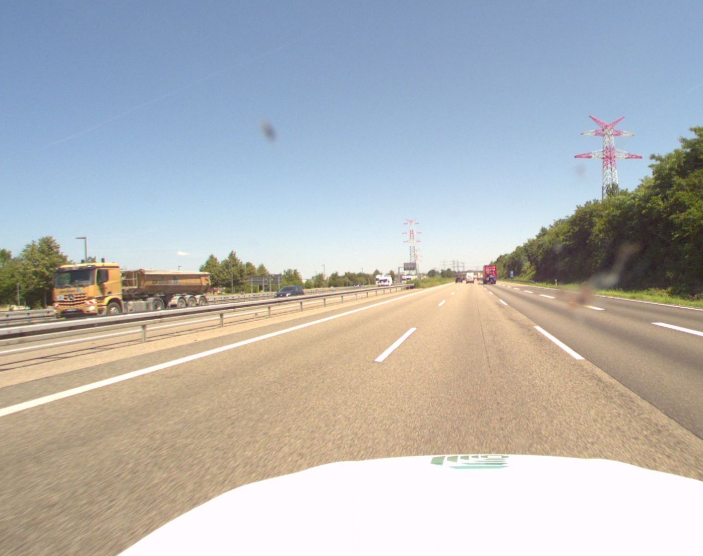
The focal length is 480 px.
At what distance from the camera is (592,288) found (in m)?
41.6

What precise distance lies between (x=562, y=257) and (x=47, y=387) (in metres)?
70.5

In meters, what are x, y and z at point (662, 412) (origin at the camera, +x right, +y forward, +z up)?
(3.44, 4.70, -1.49)

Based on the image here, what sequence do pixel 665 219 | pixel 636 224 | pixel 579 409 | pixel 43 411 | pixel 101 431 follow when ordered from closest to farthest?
pixel 579 409, pixel 101 431, pixel 43 411, pixel 665 219, pixel 636 224

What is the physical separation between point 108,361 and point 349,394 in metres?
6.54

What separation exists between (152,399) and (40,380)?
10.8 feet

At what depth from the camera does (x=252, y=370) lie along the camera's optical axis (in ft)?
29.1

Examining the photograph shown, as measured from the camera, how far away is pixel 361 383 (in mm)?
7318

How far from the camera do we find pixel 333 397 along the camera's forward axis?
6.60 meters

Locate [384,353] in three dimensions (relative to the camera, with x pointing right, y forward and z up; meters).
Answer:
(0.77, 9.99, -1.53)

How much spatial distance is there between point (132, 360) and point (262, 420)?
245 inches

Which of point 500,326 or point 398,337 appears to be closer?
point 398,337

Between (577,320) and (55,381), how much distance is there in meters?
13.8

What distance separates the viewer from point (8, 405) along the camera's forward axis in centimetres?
741

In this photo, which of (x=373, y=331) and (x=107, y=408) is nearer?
(x=107, y=408)

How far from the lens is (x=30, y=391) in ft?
27.6

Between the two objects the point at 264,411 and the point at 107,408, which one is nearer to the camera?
the point at 264,411

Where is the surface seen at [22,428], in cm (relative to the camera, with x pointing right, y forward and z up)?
(-341, 624, -161)

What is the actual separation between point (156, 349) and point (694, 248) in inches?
1190

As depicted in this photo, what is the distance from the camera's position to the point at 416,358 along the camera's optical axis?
9.37 meters

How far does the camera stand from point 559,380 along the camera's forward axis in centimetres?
666

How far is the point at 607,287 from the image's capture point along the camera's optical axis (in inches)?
1588

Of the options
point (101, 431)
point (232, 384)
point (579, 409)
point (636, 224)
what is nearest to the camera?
point (579, 409)
